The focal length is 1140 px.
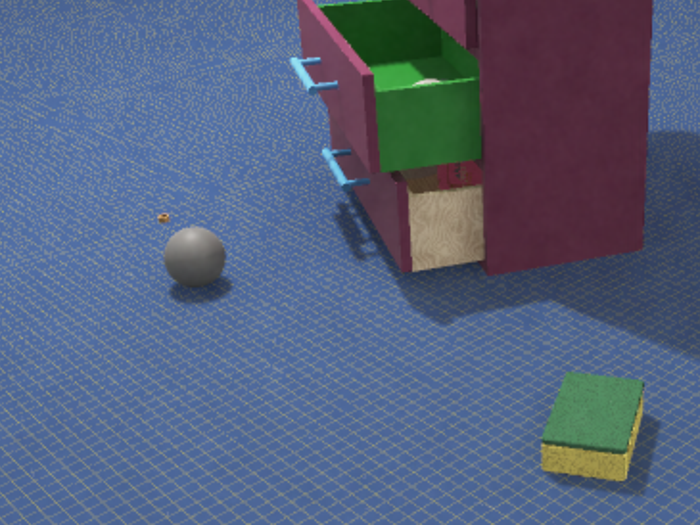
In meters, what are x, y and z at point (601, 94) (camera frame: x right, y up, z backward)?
(0.268, 0.180, -1.194)

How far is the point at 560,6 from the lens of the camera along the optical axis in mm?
1144

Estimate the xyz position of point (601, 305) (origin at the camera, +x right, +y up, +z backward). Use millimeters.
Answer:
(264, -45, -1177)

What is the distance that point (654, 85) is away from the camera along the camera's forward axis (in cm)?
183.0

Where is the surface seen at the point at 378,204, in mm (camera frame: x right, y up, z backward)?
(34, 68, -1324)

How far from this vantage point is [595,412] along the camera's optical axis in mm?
943

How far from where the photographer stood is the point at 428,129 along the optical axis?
46.91 inches

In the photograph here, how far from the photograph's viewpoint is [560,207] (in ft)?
4.074

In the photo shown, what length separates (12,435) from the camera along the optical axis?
1053 mm

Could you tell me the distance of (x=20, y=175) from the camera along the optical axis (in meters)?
1.648

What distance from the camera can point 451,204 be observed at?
123.3 centimetres

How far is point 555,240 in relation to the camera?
125.8 centimetres
